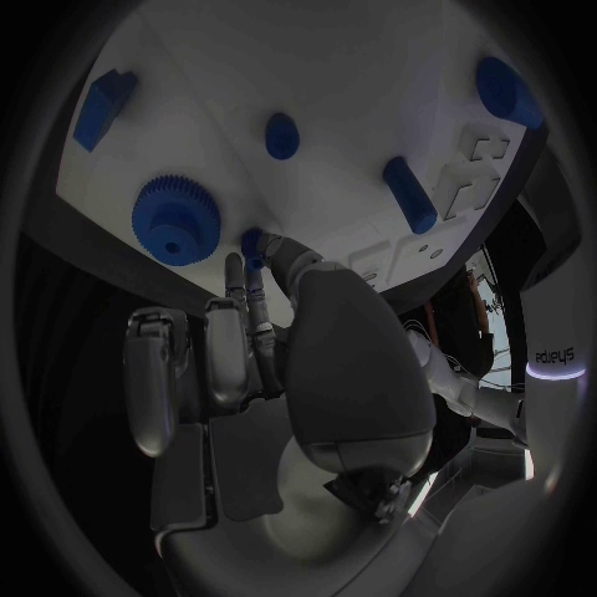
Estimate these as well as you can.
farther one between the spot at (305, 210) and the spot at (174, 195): The spot at (305, 210)
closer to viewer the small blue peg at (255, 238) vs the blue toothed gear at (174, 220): The blue toothed gear
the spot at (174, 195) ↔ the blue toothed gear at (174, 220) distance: 0.5 inches
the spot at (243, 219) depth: 4.5 inches
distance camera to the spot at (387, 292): 13.4 inches
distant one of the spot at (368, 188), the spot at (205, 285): The spot at (205, 285)
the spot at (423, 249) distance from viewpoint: 7.3 inches
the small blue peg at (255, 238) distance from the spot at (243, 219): 0.6 inches
